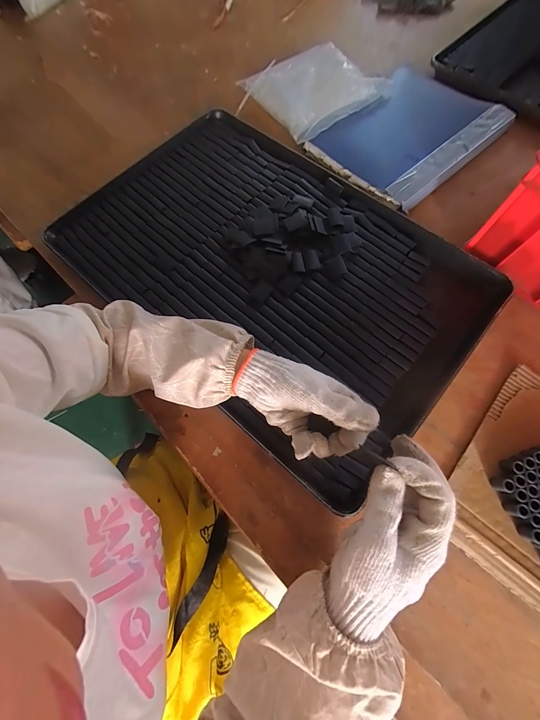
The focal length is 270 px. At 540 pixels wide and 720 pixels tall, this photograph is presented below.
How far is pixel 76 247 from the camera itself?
42.3cm

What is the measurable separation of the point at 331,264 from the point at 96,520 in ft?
1.303

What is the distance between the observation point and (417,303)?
1.269 ft

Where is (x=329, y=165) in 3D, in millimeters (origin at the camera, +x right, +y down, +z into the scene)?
(102, -334, 472)

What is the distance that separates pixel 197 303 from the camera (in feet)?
1.291

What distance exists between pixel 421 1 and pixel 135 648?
4.042ft

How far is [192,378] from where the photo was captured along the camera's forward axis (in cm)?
29.8

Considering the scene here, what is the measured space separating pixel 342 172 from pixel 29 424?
543 millimetres

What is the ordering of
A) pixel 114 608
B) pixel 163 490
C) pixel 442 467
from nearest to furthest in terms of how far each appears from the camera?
pixel 114 608 < pixel 442 467 < pixel 163 490

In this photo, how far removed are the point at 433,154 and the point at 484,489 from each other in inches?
20.38

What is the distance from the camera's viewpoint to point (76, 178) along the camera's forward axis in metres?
0.510

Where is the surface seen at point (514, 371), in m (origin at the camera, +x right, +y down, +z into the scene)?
(0.319, 0.015, 0.359)

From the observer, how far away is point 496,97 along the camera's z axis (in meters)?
0.517

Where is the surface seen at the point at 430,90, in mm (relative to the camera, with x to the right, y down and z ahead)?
(303, -510, 520)

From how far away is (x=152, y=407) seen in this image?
14.84 inches

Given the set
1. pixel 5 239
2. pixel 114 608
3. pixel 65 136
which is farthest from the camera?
pixel 5 239

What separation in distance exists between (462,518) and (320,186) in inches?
19.94

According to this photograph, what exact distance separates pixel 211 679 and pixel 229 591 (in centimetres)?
8.2

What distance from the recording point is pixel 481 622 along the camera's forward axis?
283mm

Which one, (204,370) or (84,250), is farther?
(84,250)

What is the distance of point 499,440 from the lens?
1.101ft

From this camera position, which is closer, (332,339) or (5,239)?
(332,339)

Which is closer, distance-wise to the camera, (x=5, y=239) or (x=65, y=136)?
(x=65, y=136)
